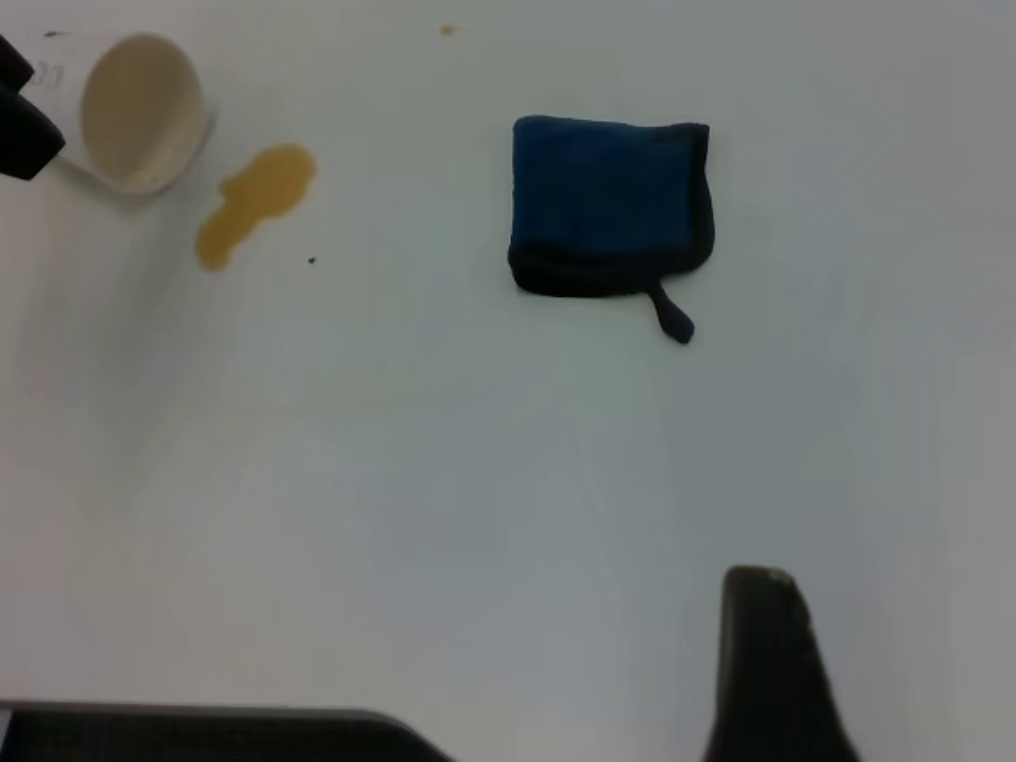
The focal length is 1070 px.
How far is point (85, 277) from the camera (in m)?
0.597
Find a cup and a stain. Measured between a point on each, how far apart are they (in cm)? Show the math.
Cup: pixel (124, 97), depth ≈ 59.1 cm
Stain: pixel (272, 185), depth ≈ 62.6 cm
Offset across the image ≈ 8.3 cm
Depth offset = 62.6 - 59.1 = 3.5 cm
Total distance = √(offset across the image² + depth offset²) = √(8.3² + 3.5²) = 9.0 cm
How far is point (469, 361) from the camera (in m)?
0.554
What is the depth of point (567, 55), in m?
0.671
